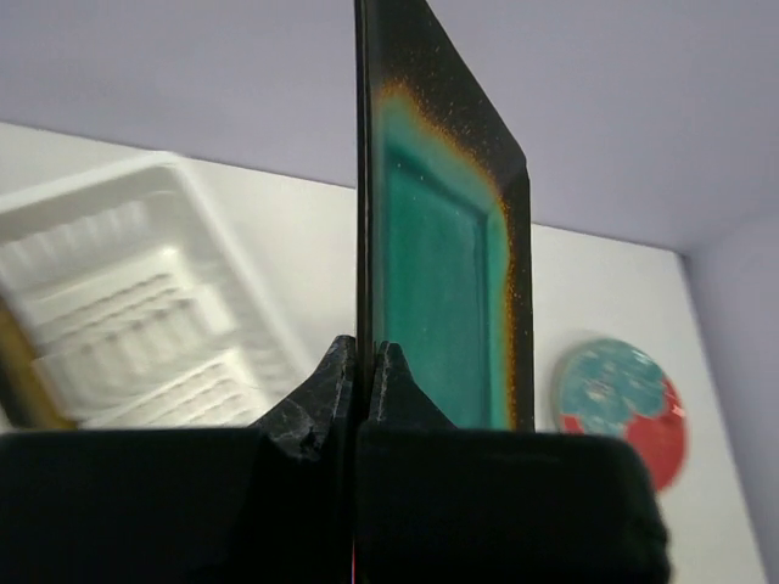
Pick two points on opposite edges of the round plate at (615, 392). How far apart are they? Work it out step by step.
Real span ≈ 20.8 cm
Edge pixels: (563, 366), (684, 443)
Span in the image = sqrt((684 - 563)^2 + (443 - 366)^2) = 143 px
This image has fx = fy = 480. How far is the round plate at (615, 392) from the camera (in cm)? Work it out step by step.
Depth = focal length * real span / span in the image = 480 * 20.8 / 143 = 69.8 cm
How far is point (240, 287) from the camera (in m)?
0.414
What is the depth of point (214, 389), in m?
0.501
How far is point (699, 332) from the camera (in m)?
0.812
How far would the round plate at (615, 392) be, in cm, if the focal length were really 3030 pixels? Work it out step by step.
Depth = focal length * real span / span in the image = 3030 * 20.8 / 143 = 440.7 cm
